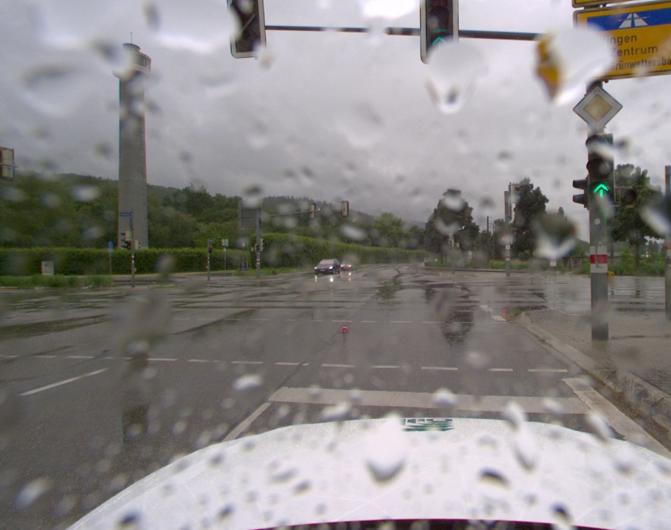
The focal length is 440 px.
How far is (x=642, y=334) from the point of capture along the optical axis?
7.16m

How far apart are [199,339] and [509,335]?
5.73 meters

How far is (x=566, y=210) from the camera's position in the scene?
7291 millimetres

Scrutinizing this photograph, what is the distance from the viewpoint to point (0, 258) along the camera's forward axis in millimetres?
46308

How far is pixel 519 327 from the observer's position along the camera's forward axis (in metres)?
8.36

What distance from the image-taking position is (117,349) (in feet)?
27.3

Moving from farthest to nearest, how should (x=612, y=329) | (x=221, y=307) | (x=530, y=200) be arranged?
(x=530, y=200), (x=221, y=307), (x=612, y=329)

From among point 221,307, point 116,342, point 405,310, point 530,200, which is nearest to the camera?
point 116,342

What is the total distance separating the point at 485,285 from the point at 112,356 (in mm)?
16388

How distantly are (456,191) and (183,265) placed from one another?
32137 millimetres

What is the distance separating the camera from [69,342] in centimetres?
932

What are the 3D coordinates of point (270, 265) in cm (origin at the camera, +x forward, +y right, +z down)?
(5095, -669, -6)

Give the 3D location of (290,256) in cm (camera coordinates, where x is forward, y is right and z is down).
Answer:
(5208, -459, -106)

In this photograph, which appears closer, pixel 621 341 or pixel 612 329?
pixel 621 341

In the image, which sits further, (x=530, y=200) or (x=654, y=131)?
(x=530, y=200)

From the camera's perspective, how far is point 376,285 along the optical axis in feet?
73.9

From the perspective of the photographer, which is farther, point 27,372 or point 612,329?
point 612,329

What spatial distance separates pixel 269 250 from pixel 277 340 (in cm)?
4281

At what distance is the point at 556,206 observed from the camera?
24.3ft

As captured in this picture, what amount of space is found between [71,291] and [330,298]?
62.4 ft

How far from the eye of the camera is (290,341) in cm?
816

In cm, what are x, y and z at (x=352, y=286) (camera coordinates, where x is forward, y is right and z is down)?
(2255, 101, 104)

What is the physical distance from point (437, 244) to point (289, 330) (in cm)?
5493
